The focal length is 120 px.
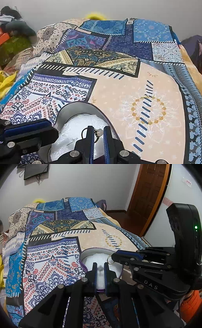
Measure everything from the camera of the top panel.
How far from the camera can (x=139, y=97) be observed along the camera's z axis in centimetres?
19.2

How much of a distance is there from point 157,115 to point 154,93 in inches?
1.83

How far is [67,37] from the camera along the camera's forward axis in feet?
1.72

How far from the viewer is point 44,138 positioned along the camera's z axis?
9.6 centimetres

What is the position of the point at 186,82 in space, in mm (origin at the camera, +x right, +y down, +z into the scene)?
(234, -9, 273)

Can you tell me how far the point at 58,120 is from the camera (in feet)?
0.51

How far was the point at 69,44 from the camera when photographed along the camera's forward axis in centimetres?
49.6

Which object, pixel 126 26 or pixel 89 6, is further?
pixel 89 6

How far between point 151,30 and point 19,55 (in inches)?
45.17

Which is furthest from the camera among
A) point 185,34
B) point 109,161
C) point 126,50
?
point 185,34

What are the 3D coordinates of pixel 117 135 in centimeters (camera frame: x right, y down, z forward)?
(2.3, 6.9, 14.8)

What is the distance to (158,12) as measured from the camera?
3.367 ft

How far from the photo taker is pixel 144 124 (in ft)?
0.49

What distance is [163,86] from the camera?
20.8 cm

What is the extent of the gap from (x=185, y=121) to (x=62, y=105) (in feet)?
0.68

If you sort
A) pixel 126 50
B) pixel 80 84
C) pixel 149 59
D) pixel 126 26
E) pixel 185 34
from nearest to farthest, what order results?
1. pixel 80 84
2. pixel 149 59
3. pixel 126 50
4. pixel 126 26
5. pixel 185 34

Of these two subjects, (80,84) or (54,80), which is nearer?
(80,84)

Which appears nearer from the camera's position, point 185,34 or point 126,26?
point 126,26

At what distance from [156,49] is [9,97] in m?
0.54

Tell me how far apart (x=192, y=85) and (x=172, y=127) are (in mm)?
195

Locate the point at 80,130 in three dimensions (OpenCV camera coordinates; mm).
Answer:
(-26, 62, 145)

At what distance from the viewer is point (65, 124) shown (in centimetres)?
15.8

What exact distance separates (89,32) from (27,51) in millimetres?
701
